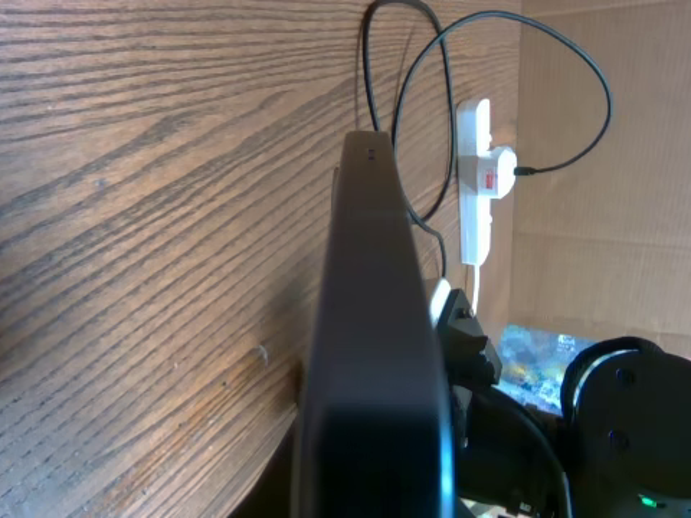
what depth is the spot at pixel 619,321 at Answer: 35.1 inches
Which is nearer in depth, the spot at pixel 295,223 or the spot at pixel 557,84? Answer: the spot at pixel 295,223
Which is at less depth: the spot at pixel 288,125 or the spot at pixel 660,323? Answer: the spot at pixel 288,125
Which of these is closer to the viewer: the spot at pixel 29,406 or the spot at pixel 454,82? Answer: the spot at pixel 29,406
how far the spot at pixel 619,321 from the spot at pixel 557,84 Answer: 18.0 inches
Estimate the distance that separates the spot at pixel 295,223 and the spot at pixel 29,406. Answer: 6.4 inches
